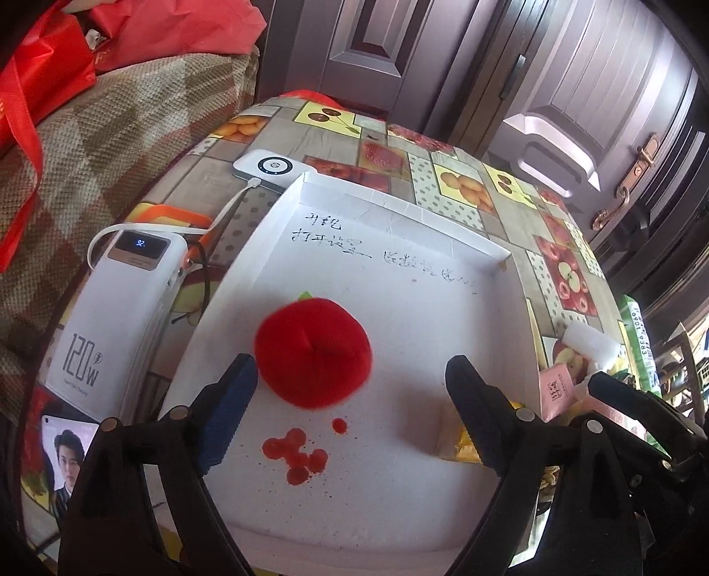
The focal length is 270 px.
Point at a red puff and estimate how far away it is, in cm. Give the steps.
Location: (313, 352)
Edge pixels: (278, 309), (347, 396)
Span in pixels = √((347 - 278)² + (396 - 309)²) = 111 px
Actual span ≈ 6.3 cm
Distance from the camera = focal length × actual span / span in pixels = 270 × 6.3 / 111 = 15.3 cm
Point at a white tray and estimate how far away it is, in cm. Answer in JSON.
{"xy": [387, 507], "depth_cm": 13.8}
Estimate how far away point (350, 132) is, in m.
0.422
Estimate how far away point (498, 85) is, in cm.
44.9
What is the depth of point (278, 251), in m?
0.235
